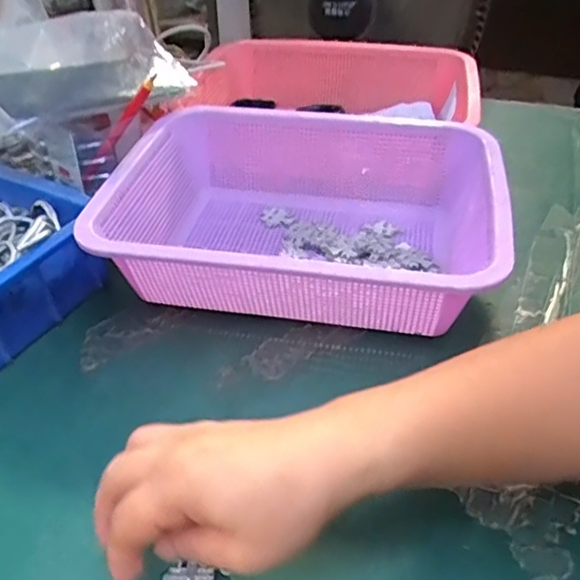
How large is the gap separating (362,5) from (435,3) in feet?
0.32

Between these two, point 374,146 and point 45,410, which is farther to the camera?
point 374,146

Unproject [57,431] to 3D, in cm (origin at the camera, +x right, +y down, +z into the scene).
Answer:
(-15.0, 9.1, 36.9)

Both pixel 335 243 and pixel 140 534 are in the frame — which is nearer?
pixel 140 534

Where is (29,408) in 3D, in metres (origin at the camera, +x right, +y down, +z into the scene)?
(-0.174, 0.079, 0.383)

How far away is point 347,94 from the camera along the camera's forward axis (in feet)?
2.33

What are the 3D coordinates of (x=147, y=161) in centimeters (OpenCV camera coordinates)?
(-12.2, -11.0, 49.2)

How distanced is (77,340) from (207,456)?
229mm

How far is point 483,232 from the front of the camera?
0.41 meters

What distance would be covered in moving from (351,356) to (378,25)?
709 mm

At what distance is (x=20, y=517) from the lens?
1.073 ft

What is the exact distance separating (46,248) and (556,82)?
2.25 m

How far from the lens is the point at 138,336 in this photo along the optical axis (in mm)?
435

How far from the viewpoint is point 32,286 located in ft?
1.35

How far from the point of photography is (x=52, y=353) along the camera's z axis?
0.42 meters

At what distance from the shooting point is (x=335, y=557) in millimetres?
307

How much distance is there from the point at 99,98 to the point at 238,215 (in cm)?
15.9

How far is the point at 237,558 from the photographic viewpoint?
24.2 centimetres

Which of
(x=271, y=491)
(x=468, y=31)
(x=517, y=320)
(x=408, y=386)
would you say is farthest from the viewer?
(x=468, y=31)

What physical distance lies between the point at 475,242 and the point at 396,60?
0.33 m

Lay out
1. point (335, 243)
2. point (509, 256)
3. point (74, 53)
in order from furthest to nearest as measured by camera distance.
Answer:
point (74, 53) → point (335, 243) → point (509, 256)

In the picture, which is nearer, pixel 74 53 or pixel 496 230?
pixel 496 230

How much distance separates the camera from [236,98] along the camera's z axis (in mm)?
689
